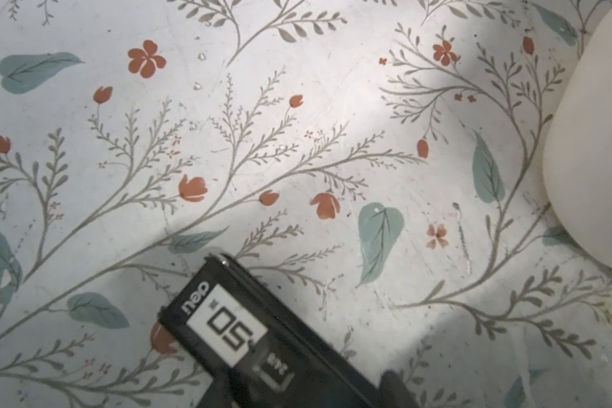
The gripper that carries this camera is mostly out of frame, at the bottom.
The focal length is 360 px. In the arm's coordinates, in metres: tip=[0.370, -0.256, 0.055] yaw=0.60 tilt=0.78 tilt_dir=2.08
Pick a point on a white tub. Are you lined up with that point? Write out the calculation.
White tub: pixel (608, 157)
Spot straight below the gripper: (290, 371)
Gap right in the image ≈ 0.104 m
Gap up in the image ≈ 0.066 m
Image right, in the arm's axes = (cos(yaw), sin(yaw)) = (cos(0.60), sin(0.60)) = (0.825, 0.565)
Image up, in the arm's axes = (-sin(yaw), cos(yaw)) = (-0.565, 0.825)
Move = gap right · image right + gap up · image up = 0.104 · (0.825, 0.565) + 0.066 · (-0.565, 0.825) = (0.049, 0.113) m
Goal = tip + move = (0.370, -0.256) + (0.049, 0.113) = (0.419, -0.143) m
Length of the move = √(0.049² + 0.113²) = 0.123 m
Lined up (within 0.02 m)? 0.123 ≥ 0.02, so no
